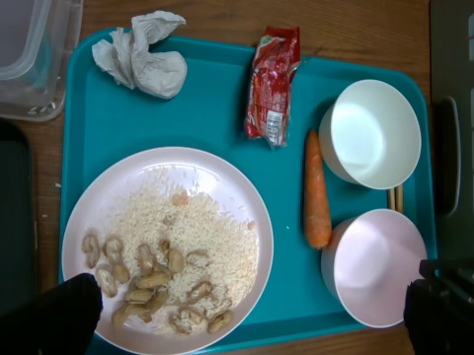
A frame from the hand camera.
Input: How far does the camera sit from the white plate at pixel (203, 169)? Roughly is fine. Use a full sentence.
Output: The z-distance from the camera to the white plate at pixel (203, 169) is 31 centimetres.
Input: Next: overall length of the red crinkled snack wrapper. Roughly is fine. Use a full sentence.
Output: Judging from the image, the red crinkled snack wrapper is about 12 centimetres long.
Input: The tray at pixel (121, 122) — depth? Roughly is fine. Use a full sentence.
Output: The distance from the camera to the tray at pixel (121, 122) is 30 centimetres.
